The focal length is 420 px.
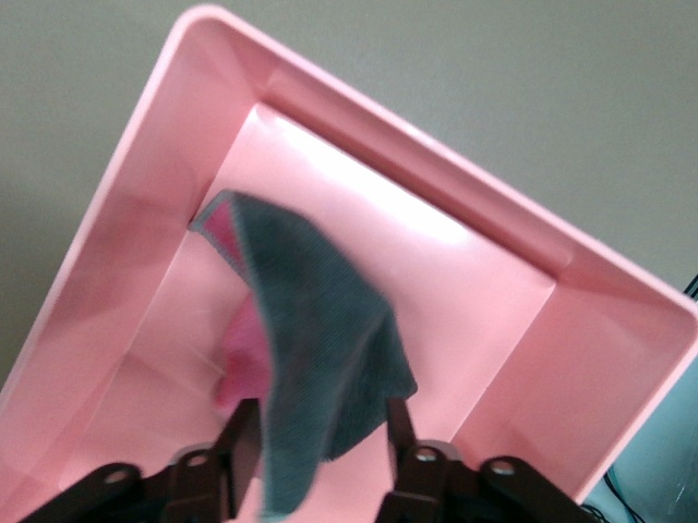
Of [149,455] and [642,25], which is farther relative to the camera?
[149,455]

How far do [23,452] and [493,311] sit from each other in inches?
10.75

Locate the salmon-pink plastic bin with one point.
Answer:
(524, 255)

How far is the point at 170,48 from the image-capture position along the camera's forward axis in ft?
0.487

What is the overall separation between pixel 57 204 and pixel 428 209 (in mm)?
225

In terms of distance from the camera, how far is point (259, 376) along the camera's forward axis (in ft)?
0.856

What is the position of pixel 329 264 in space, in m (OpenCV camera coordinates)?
(-0.013, 0.001, 0.252)

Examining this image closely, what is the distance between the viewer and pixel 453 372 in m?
0.281

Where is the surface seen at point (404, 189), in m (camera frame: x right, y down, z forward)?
(0.032, -0.045, 0.258)

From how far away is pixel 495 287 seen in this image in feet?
0.889

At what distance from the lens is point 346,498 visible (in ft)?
0.975

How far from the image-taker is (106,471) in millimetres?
106

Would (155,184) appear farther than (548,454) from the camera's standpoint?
No

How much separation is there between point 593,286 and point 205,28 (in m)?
0.229

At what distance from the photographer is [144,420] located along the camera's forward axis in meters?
0.279

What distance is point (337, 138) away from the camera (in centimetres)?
24.8

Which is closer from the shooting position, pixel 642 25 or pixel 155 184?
pixel 155 184
